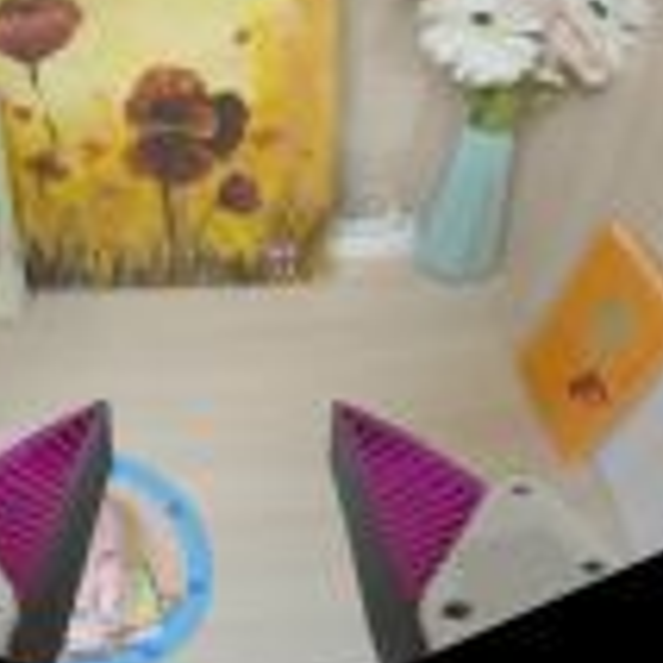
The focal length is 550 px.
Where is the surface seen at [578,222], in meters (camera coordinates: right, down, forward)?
(0.260, -0.096, 0.518)

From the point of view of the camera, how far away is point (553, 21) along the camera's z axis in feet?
1.23

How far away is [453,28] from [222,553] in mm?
465

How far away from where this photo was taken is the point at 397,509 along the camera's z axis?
115 mm

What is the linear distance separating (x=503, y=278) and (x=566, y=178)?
6.73 inches

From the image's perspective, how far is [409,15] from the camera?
0.52 meters

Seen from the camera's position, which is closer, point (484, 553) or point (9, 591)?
point (9, 591)

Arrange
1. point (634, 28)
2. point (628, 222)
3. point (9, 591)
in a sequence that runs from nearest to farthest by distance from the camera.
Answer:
point (9, 591)
point (634, 28)
point (628, 222)

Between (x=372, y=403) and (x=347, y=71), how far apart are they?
0.35 metres

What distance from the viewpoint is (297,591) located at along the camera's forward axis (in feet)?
1.31

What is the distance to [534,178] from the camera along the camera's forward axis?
58.0 cm

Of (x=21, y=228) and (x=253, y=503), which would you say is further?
(x=21, y=228)

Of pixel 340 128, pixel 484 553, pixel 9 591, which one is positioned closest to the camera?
pixel 9 591

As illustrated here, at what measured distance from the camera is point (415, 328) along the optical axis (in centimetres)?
60.0

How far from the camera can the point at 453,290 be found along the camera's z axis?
64.5 centimetres

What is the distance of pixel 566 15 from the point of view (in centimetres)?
36.3

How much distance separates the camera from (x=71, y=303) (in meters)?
0.56

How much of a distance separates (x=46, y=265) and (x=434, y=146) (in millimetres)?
486

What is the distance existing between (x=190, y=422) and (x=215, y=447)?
3.5 centimetres

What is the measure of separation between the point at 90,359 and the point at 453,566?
1.631 feet

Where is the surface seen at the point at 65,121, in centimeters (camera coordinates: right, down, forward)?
(-25.0, -19.4, 44.7)

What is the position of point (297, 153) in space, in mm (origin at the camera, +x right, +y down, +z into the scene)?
(-31, -173, 516)

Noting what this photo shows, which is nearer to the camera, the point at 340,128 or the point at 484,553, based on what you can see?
the point at 484,553
